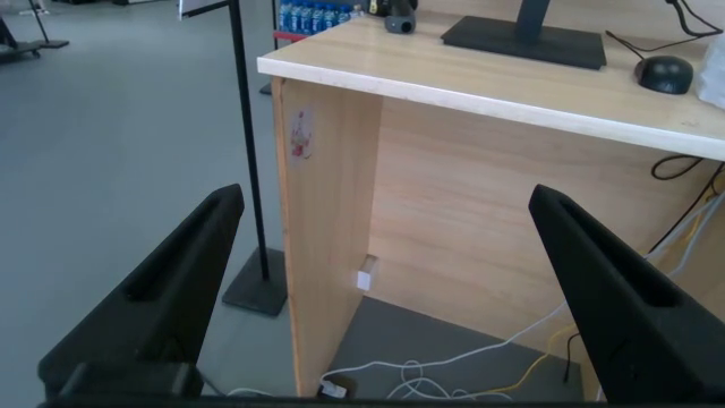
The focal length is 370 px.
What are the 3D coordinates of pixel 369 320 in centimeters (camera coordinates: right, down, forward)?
(3.5, 35.1, 119.1)

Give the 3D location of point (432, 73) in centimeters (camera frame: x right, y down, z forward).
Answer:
(8.6, -16.2, 43.1)

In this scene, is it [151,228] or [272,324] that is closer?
[272,324]

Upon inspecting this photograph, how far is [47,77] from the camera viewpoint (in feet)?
8.912

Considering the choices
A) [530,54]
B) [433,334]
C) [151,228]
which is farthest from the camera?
[151,228]

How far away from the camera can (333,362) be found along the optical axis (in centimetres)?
110.8

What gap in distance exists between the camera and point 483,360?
3.627ft

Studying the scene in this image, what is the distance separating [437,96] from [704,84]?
12.10 inches

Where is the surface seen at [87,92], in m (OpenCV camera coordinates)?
(-1.886, -0.831, 2.553)

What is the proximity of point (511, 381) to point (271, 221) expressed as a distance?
1.114 m

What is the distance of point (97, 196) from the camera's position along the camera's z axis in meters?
1.829

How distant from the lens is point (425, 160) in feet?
3.008

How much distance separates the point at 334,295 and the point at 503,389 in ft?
1.896

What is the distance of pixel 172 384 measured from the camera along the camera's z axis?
2.44 inches

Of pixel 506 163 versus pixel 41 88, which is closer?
pixel 506 163

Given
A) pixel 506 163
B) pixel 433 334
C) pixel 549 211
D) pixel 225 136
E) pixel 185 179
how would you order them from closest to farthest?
pixel 549 211, pixel 506 163, pixel 433 334, pixel 185 179, pixel 225 136

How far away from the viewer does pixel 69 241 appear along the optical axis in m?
1.609

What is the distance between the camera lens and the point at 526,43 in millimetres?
531

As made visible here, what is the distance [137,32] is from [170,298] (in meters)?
4.309

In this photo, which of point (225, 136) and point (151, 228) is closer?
point (151, 228)

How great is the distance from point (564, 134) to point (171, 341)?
88.0cm

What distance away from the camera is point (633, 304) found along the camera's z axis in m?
0.081

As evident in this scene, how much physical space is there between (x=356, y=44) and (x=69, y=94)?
2.871 meters
